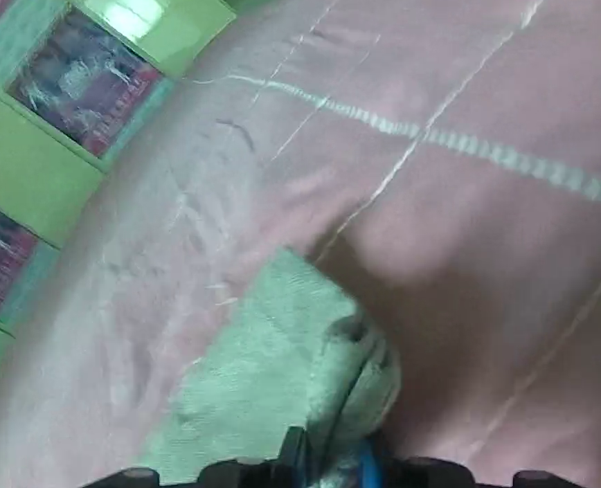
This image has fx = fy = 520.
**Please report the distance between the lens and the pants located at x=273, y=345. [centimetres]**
Roughly 21.0 centimeters.

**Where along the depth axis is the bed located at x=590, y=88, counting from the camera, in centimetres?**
18.6 centimeters.

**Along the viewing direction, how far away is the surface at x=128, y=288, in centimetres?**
Its depth is about 52.8 centimeters.

